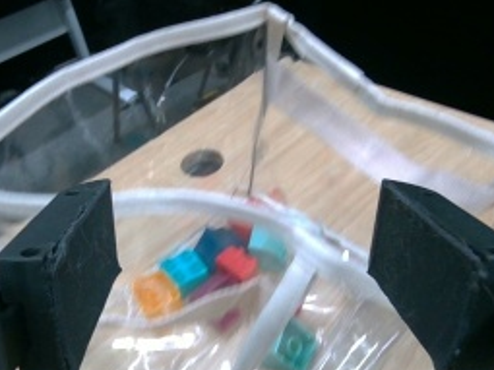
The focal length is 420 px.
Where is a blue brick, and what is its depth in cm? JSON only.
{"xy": [185, 268], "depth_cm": 36.0}
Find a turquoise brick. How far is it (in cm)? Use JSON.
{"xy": [291, 357], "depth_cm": 31.1}
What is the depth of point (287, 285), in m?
0.154
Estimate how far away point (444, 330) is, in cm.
8.1
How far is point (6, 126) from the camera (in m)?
0.214
